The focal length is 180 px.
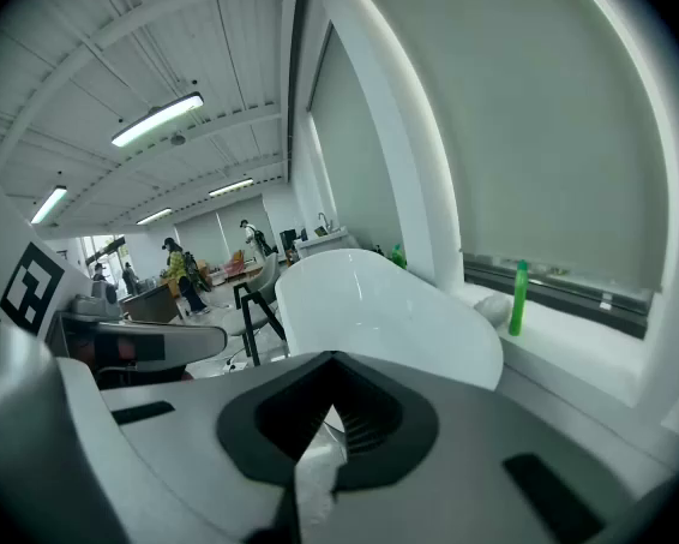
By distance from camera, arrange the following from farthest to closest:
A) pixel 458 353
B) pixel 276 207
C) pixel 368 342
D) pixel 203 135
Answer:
pixel 276 207
pixel 203 135
pixel 368 342
pixel 458 353

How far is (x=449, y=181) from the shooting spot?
2.210 feet

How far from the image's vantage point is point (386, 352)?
94.2 cm

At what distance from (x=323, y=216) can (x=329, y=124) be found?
101.3cm

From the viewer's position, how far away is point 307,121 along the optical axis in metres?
1.97

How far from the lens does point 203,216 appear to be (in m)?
4.01

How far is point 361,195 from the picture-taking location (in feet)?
4.96

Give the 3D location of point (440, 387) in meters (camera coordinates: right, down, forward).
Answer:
(0.042, 0.048, 0.063)

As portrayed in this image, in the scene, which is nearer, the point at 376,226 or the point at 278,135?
the point at 376,226

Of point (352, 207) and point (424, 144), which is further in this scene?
point (352, 207)

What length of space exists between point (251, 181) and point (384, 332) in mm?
4685

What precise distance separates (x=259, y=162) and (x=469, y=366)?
4.86 meters

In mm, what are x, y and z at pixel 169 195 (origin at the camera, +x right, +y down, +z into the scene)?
(-4208, -1894, 3260)

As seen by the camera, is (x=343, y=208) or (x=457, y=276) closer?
(x=457, y=276)

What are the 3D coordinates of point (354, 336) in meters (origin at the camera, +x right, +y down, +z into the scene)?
(0.099, 0.421, 1.146)

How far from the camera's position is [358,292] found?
1258 mm

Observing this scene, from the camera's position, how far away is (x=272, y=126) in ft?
8.25

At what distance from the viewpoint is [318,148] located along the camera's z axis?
6.815 ft

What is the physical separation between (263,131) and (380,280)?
130.65 inches

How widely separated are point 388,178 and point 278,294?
3.250 ft

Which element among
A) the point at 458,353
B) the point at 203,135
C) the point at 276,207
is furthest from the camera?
the point at 276,207

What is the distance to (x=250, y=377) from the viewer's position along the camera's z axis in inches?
2.78

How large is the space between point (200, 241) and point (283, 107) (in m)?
4.02
